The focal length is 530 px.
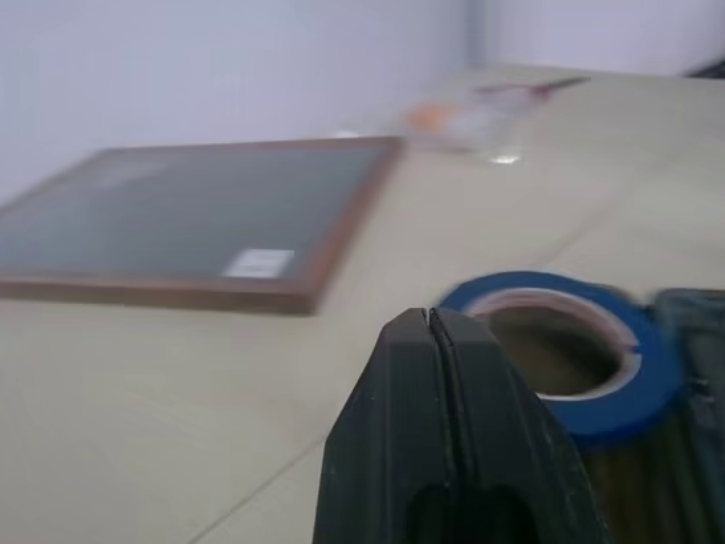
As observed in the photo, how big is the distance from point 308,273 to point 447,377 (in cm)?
29.1

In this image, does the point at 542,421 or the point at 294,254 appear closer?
the point at 542,421

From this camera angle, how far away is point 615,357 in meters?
0.239

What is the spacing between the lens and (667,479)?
19.4 centimetres

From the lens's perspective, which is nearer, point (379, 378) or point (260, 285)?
point (379, 378)

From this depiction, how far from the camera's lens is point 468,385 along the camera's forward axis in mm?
67

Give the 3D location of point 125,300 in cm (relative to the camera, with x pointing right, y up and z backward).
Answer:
(-17.2, -2.1, -38.6)

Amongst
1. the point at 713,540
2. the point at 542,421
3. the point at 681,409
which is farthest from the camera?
the point at 681,409

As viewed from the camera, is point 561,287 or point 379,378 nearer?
point 379,378

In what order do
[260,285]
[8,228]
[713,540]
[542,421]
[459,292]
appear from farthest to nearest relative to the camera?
[8,228] > [260,285] > [459,292] > [713,540] > [542,421]

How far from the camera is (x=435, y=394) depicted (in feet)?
0.218

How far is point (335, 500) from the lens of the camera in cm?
6.0

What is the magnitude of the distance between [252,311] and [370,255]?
0.316 feet

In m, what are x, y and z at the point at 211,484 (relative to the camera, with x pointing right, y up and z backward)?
(-0.068, -0.097, -0.238)

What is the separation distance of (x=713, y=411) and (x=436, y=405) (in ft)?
0.644

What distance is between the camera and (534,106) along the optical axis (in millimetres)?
641

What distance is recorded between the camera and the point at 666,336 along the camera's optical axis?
0.252 metres

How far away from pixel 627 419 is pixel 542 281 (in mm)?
97

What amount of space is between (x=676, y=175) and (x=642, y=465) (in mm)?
322

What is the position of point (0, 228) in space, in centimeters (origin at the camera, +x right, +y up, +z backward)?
(-34.1, 4.1, -50.4)

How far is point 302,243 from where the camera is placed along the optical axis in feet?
1.295

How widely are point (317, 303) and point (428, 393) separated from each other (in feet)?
0.932

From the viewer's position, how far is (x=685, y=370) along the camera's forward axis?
0.228 m
